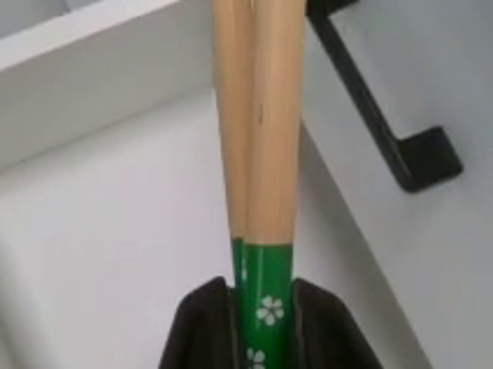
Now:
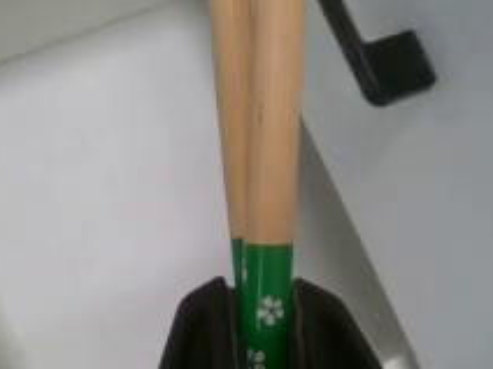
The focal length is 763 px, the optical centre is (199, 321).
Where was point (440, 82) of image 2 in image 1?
[467, 171]
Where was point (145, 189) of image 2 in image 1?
[194, 257]
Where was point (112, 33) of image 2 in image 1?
[161, 115]
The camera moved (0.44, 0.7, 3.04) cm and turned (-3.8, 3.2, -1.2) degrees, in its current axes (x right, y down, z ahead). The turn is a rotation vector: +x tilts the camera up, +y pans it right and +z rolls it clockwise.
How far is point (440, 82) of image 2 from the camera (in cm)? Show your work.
Same point in image 1: (467, 171)
Lens distortion: small
Without the rotation = (467, 171) rotated by (3.8, -3.2, 1.2) degrees = (427, 126)
Disparity in y = 126 - 82 = 44 px
Pixels from centre = 126 - 321 = -195 px
Depth = (focal length × move down - pixels from centre × move ahead) / disparity = (763 × 0.7 - (-195) × 3.04) / 44 = (534.1 - (-592.8)) / 44 = 1126.9 / 44 = 25.6 cm
